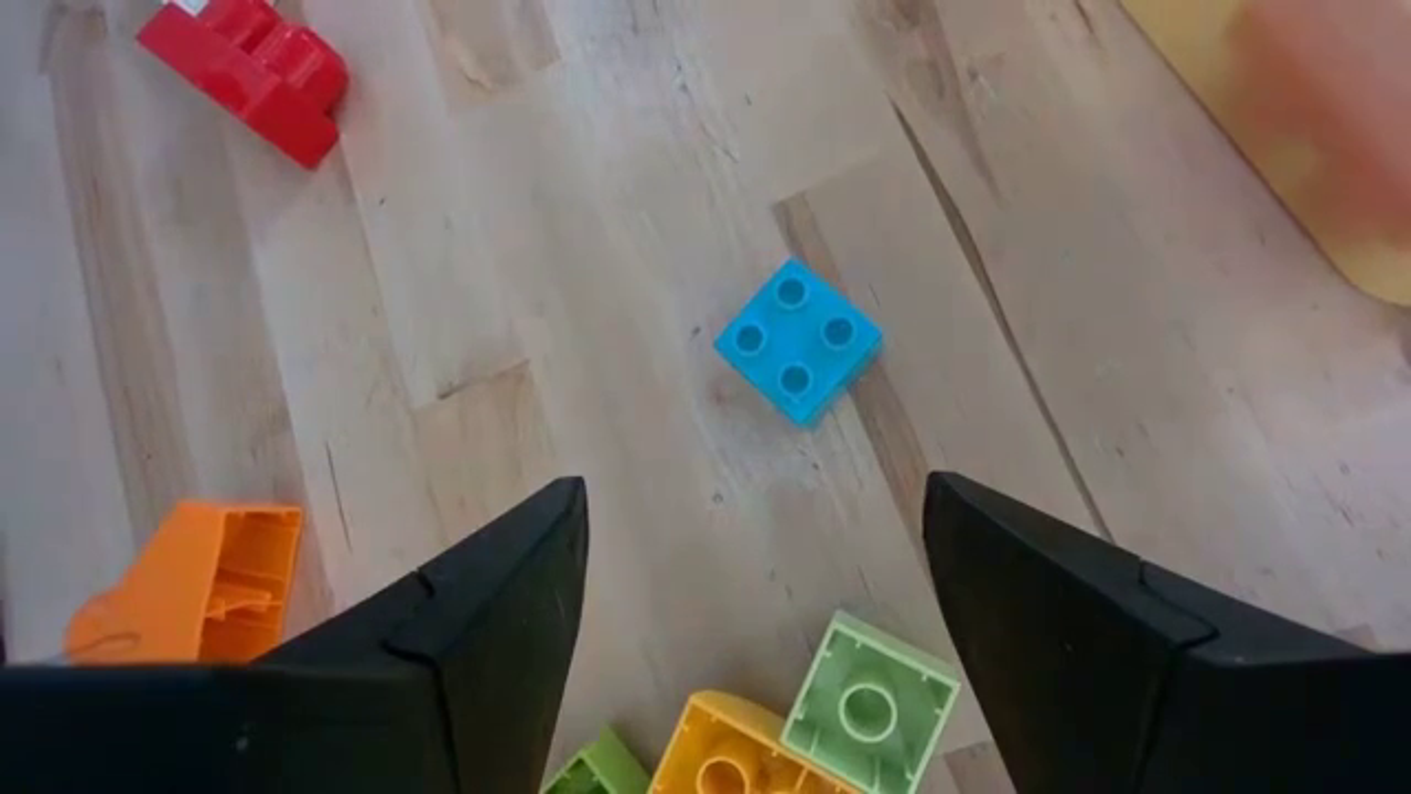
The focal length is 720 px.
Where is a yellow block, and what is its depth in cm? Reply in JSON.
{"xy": [1295, 65], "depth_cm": 18.2}
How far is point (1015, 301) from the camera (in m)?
0.192
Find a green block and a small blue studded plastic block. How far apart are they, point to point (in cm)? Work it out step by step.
Green block: at (869, 715), depth ≈ 16.8 cm
Small blue studded plastic block: at (801, 342), depth ≈ 18.4 cm
Gap across the image ≈ 9.0 cm
Depth gap = 18.4 - 16.8 = 1.6 cm
Total distance = √(gap across the image² + depth gap²) = √(9.0² + 1.6²) = 9.1 cm
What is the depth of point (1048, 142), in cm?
19.6
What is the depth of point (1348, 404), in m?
0.170
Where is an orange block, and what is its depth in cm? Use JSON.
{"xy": [192, 607], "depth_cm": 20.8}
